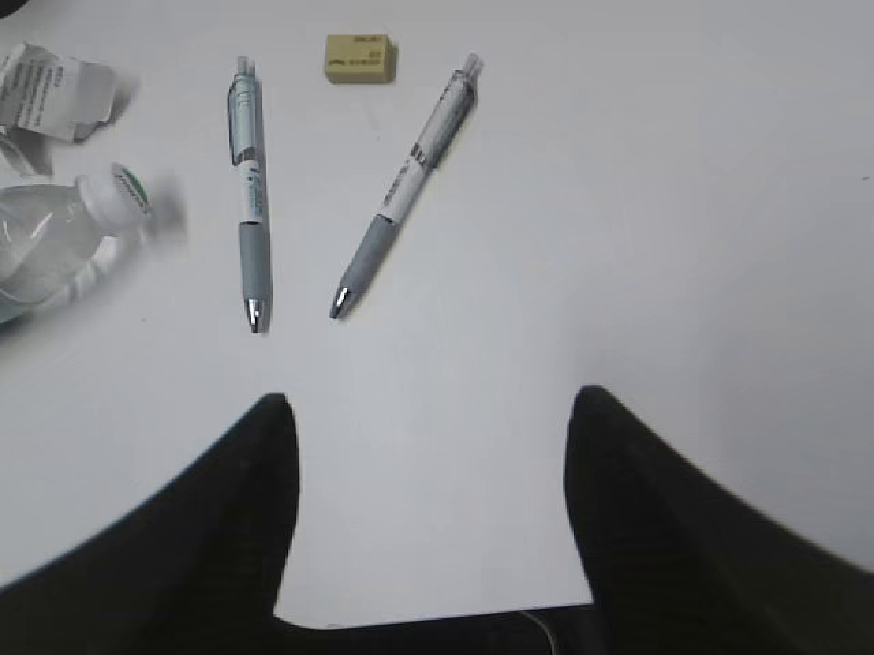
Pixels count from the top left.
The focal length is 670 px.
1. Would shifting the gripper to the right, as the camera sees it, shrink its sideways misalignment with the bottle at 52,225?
no
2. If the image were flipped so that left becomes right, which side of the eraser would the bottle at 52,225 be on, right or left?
right
